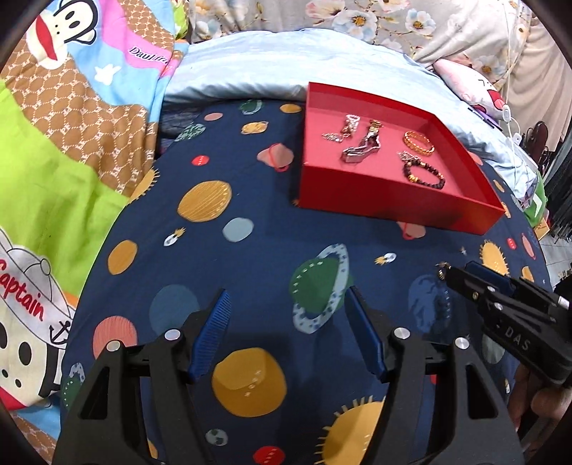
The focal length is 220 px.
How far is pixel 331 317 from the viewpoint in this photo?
0.14m

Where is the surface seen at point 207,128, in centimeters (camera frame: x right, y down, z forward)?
(-11.5, -15.1, 28.0)

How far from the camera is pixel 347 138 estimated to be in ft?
0.91

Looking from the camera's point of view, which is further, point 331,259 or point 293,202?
point 293,202

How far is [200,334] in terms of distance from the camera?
7.5cm

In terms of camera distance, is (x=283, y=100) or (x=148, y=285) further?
(x=283, y=100)

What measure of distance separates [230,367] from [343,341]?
0.08 metres

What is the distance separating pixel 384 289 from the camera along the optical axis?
0.16 m

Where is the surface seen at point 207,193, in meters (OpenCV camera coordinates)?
(-0.076, -0.038, 0.201)

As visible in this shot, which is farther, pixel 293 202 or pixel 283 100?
pixel 283 100

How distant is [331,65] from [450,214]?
1.518ft

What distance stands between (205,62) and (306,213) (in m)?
0.48

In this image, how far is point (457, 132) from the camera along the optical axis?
1.112 ft

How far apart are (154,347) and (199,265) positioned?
10.0 cm

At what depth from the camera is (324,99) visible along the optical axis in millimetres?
311

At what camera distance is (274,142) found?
0.26m

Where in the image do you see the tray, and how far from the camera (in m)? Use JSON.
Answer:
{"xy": [393, 204], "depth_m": 0.176}

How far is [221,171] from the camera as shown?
221 mm
